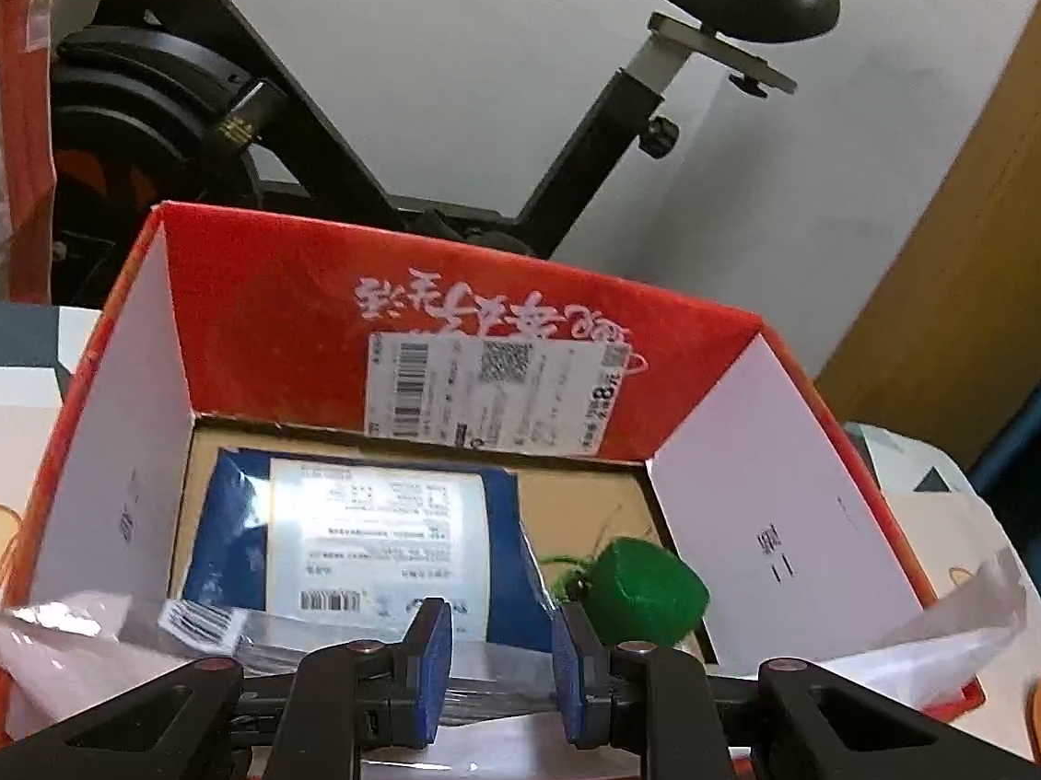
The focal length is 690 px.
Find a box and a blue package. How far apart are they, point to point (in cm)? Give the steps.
Box: pixel (252, 324), depth ≈ 29.2 cm
Blue package: pixel (334, 512), depth ≈ 26.7 cm
Difference across the image ≈ 9.3 cm
Depth difference = 29.2 − 26.7 = 2.5 cm
Straight-line distance = √(difference across the image² + depth difference²) = √(9.3² + 2.5²) = 9.6 cm
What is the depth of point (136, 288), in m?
0.220
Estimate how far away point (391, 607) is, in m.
0.266
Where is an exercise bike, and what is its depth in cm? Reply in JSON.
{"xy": [166, 92], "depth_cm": 62.4}
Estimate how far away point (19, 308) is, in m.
0.360
